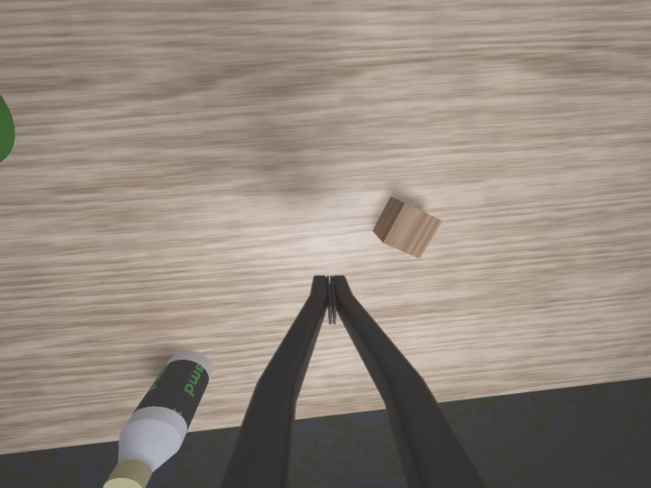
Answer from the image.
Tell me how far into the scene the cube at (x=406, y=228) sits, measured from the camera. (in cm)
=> Roughly 23.9 centimeters
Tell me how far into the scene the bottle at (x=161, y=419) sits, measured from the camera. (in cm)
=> Roughly 23.7 centimeters
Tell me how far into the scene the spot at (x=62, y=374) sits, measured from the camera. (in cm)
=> Roughly 31.5 centimeters
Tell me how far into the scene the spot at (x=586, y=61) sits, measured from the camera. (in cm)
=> Roughly 24.2 centimeters
